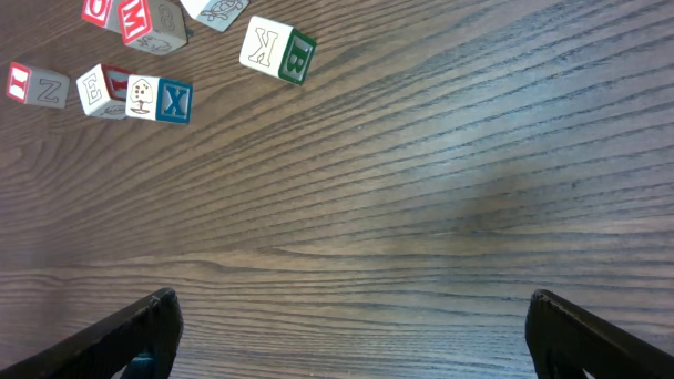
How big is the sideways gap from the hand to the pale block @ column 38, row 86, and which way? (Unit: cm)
left by 27.1 cm
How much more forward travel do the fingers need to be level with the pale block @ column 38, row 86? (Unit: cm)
around 23.7 cm
